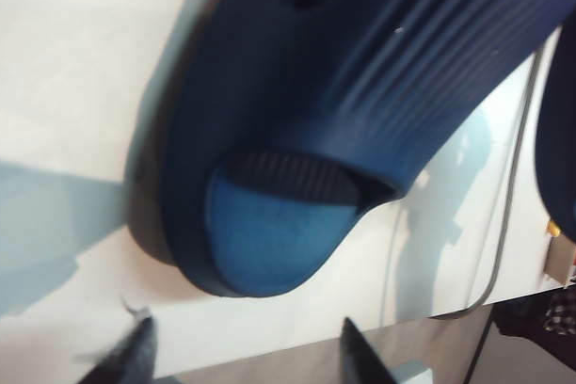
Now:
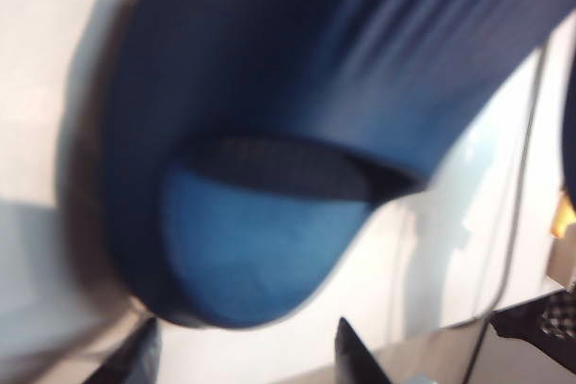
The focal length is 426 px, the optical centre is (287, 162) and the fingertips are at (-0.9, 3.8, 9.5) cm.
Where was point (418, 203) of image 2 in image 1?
[410, 202]
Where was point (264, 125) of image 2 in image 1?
[280, 143]
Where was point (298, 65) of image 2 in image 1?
[308, 101]
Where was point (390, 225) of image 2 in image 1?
[384, 219]
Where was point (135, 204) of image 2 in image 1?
[188, 196]
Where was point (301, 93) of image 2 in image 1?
[309, 121]
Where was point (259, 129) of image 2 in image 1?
[277, 146]
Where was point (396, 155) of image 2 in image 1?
[379, 170]
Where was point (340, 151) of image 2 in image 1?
[335, 164]
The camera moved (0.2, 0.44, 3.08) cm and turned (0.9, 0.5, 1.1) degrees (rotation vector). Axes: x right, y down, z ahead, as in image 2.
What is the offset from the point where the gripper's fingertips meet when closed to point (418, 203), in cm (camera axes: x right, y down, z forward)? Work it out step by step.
In image 1: (410, 202)
Lens distortion: small
Without the rotation = (410, 202) rotated by (-0.9, -0.5, -1.1) degrees = (407, 206)
Disparity in x = 407 - 418 = -11 px
Pixels from centre = 407 - 287 = 120 px
Depth = (focal length · move right - pixels from centre · move ahead) / disparity = (426 · 0.2 - 120 · 3.08) / (-11) = (85.2 - 369.6) / (-11) = -284.4 / (-11) = 25.9 cm
Right of the camera = (x - centre x) · depth / focal length = (418 - 287) · 25.9 / 426 = 8.0 cm
Down from the camera = (y - centre y) · depth / focal length = (203 - 162) · 25.9 / 426 = 2.5 cm
Offset = (right, down, depth) - fingertips = (8.0, 2.5, 25.9) - (-0.9, 3.8, 9.5) = (8.9, -1.3, 16.4) cm
Between the fingers? no
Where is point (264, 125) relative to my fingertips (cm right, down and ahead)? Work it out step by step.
In image 1: (280, 143)
Lens distortion: small
Without the rotation = (280, 143) rotated by (-0.9, -0.5, -1.1) degrees = (276, 150)
Disparity in y = 150 - 125 = 25 px
Pixels from centre = 150 - 162 = -12 px
Depth = (focal length · move down - pixels from centre · move ahead) / disparity = (426 · 0.44 - (-12) · 3.08) / 25 = (187.44 - (-36.96)) / 25 = 224.4 / 25 = 9.0 cm
Right of the camera = (x - centre x) · depth / focal length = (264 - 287) · 9.0 / 426 = -0.5 cm
Down from the camera = (y - centre y) · depth / focal length = (125 - 162) · 9.0 / 426 = -0.8 cm
Offset = (right, down, depth) - fingertips = (-0.5, -0.8, 9.0) - (-0.9, 3.8, 9.5) = (0.4, -4.6, -0.5) cm
Between the fingers? no
